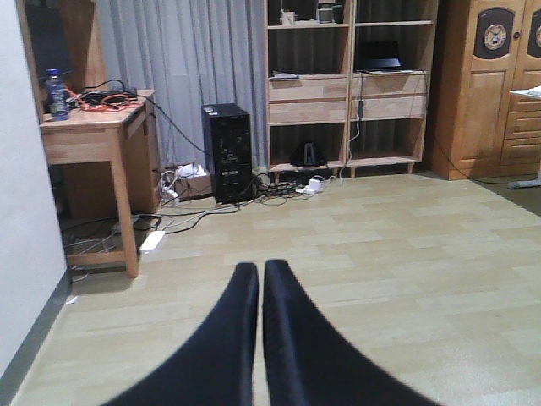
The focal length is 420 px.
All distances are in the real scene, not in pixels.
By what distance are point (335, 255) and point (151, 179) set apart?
4.102 ft

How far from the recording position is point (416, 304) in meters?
1.61

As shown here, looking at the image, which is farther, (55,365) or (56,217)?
(56,217)

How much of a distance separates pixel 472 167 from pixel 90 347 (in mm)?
2584

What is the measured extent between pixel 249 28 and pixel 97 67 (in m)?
1.14

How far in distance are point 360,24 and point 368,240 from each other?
5.235 ft

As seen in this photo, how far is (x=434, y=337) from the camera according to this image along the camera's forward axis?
1424mm

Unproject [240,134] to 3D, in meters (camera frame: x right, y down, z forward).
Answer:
(-0.130, -0.325, 2.641)

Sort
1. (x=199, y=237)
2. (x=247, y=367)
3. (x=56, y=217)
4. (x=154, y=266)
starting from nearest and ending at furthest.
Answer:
(x=247, y=367) < (x=56, y=217) < (x=154, y=266) < (x=199, y=237)

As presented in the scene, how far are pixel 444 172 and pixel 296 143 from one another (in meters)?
1.11

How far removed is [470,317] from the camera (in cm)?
152.3

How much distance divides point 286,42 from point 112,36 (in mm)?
1262

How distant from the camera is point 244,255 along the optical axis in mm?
2089

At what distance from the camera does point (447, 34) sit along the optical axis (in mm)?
2919

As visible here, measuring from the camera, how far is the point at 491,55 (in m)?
2.80

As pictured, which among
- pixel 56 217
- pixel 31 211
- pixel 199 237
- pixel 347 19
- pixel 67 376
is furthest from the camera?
pixel 347 19

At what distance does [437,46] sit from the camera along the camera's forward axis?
304.7 centimetres

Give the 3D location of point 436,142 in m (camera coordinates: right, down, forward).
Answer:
(1.263, -0.309, 3.025)

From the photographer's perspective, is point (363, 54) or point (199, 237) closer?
point (199, 237)

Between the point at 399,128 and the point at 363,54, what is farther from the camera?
the point at 399,128

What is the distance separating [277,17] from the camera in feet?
9.58

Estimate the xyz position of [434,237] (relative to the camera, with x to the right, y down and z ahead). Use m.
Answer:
(0.876, 0.263, 2.130)

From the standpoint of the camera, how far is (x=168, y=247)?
2204 mm
